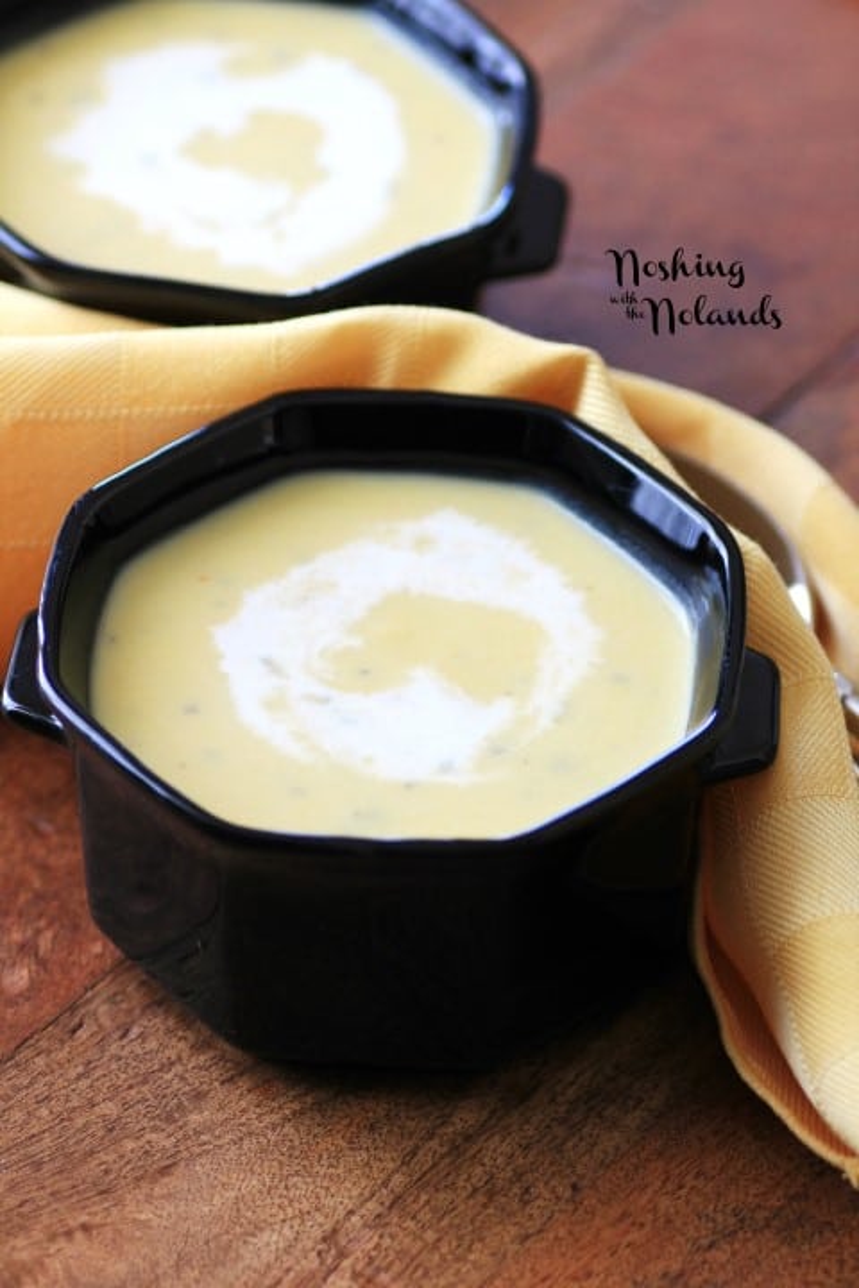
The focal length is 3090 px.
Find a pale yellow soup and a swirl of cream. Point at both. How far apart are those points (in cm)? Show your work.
Pale yellow soup: at (391, 659), depth ≈ 51.7 cm
Swirl of cream: at (425, 696), depth ≈ 50.9 cm
Gap across the image ≈ 0.8 cm
Depth gap = 51.7 - 50.9 = 0.8 cm
Straight-line distance = √(gap across the image² + depth gap²) = √(0.8² + 0.8²) = 1.1 cm
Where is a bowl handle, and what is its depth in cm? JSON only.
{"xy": [750, 721], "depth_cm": 50.3}
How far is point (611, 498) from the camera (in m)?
0.55
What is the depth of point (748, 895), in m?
0.52
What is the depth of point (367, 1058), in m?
0.50
